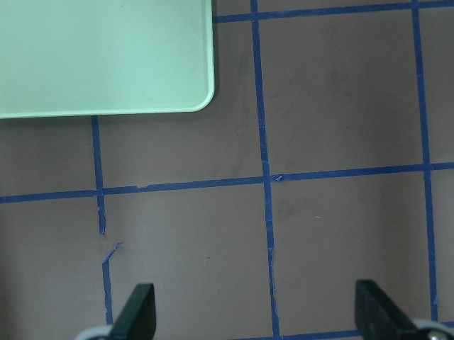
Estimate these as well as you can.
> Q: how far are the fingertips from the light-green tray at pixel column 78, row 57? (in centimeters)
That's about 44.8 centimeters.
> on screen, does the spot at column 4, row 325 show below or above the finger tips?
The spot at column 4, row 325 appears below the finger tips in the image.
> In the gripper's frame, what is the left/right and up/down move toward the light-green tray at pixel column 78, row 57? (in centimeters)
Move 23.2 centimeters to the left and 18.9 centimeters up.
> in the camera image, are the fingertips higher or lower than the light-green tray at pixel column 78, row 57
In the camera image, the fingertips appear lower than the light-green tray at pixel column 78, row 57.
